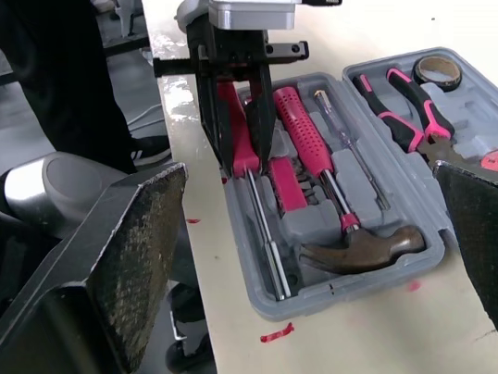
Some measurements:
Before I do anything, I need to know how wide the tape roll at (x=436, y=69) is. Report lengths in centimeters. 4.2 centimeters
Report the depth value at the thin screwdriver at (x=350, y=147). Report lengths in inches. 11.1 inches
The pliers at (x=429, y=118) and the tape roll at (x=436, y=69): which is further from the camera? The tape roll
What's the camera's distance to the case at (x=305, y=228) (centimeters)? 23.1 centimeters
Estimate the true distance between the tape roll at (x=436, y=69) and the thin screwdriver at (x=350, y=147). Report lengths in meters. 0.132 meters
